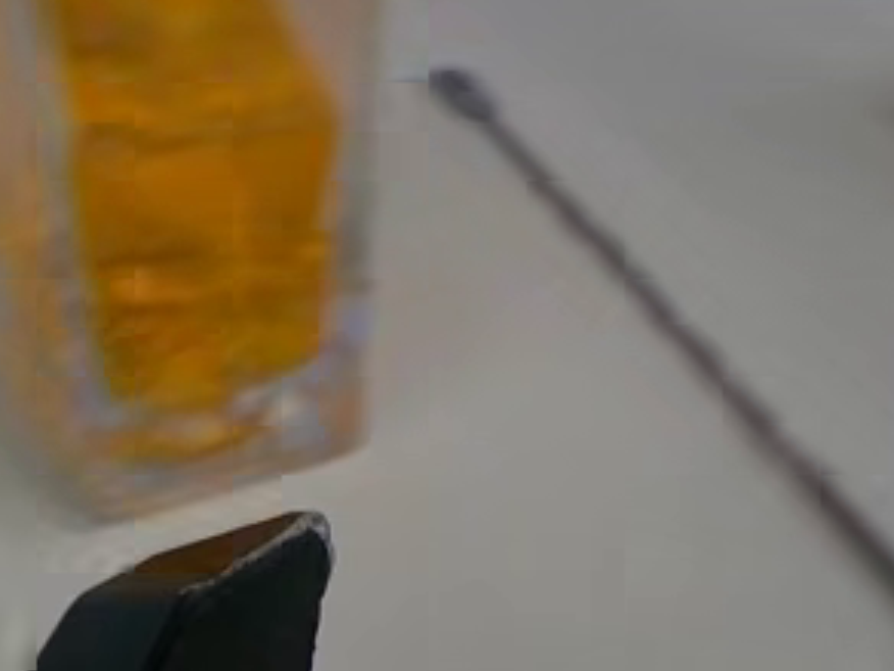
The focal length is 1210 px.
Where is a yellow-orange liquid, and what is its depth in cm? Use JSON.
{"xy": [200, 111], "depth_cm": 17.3}
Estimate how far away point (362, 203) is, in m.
0.208
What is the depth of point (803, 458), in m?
0.250
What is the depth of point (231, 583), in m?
0.081
